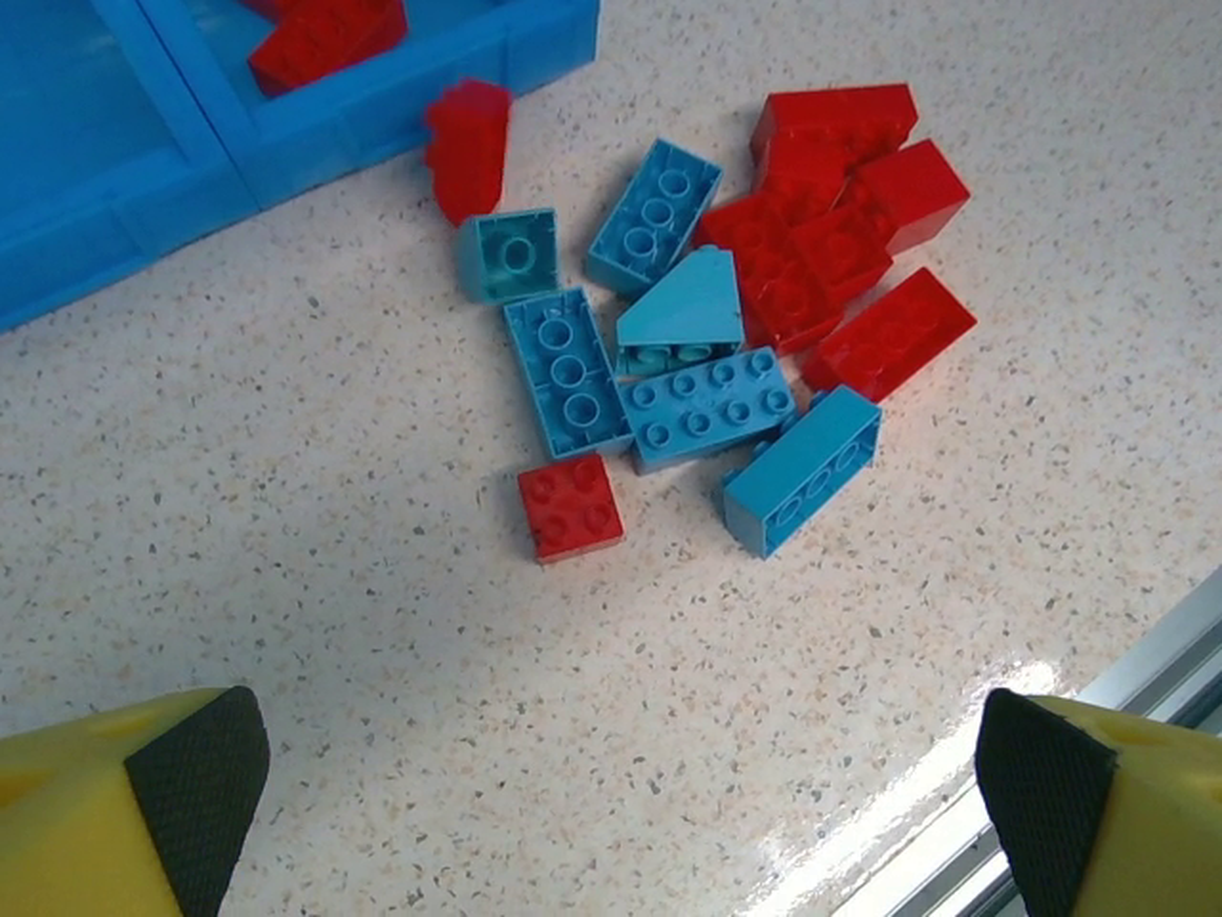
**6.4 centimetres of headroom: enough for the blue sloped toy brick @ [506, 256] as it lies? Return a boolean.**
True

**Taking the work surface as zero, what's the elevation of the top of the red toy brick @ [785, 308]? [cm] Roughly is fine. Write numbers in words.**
Two centimetres.

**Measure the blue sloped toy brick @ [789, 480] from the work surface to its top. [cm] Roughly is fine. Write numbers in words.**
Three centimetres.

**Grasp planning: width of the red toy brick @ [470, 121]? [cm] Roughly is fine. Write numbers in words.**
Three centimetres.

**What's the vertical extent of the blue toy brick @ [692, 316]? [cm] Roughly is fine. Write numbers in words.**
Three centimetres.

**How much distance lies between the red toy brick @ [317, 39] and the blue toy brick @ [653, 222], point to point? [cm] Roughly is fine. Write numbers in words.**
Sixteen centimetres.

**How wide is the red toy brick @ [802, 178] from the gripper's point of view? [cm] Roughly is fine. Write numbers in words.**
Four centimetres.

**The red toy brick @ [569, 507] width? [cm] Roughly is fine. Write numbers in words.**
Three centimetres.

